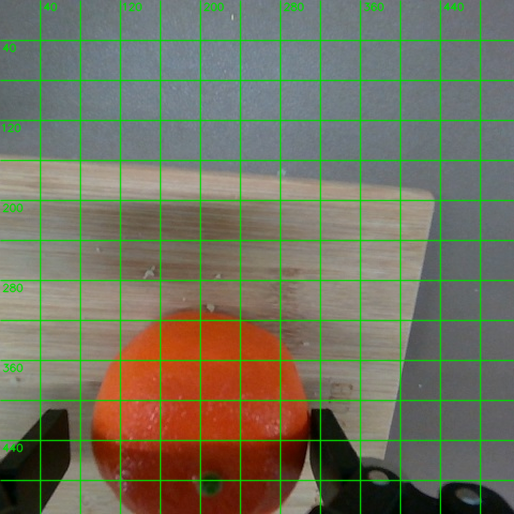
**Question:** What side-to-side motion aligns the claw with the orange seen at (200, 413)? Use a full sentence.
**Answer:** The lateral move that lines the hand up with the orange seen at (200, 413) is 0.006m right.

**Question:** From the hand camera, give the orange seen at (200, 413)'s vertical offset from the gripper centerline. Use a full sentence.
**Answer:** Viewed through the wrist-mounted camera, the orange seen at (200, 413) is displaced vertically from the gripper's boresight by 0.021m up.

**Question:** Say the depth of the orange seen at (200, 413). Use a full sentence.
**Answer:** Looking through the camera, the orange seen at (200, 413) is about 0.121m away.

